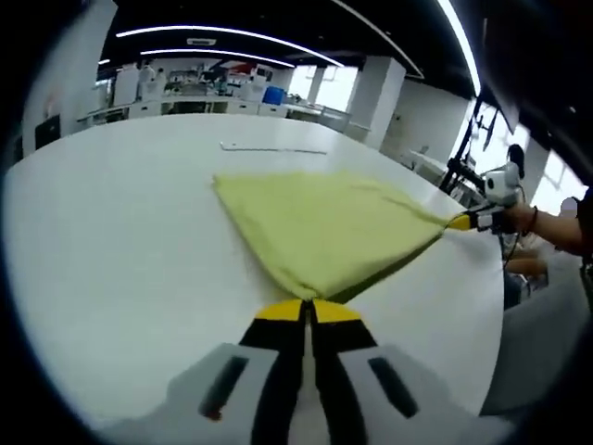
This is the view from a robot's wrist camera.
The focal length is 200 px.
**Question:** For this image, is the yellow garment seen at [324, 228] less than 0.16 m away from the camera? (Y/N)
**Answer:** N

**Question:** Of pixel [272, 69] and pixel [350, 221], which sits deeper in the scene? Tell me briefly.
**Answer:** Of the two, pixel [272, 69] and pixel [350, 221], the farther is pixel [272, 69].

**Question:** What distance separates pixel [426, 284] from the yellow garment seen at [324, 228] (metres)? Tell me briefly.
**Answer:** The straight-line distance between pixel [426, 284] and the yellow garment seen at [324, 228] is 0.14 m.

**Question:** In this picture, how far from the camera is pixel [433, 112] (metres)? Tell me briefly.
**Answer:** The depth of pixel [433, 112] is 3.42 m.

